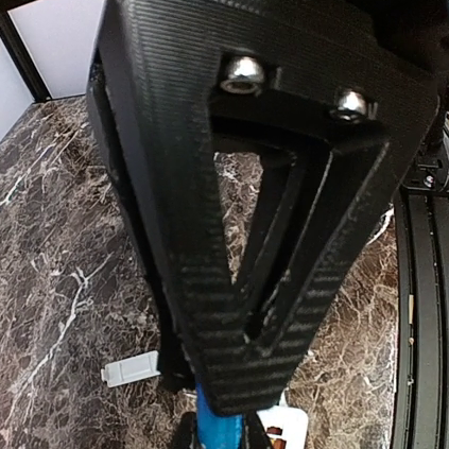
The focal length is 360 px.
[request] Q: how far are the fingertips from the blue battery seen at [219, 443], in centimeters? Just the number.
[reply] 2.1
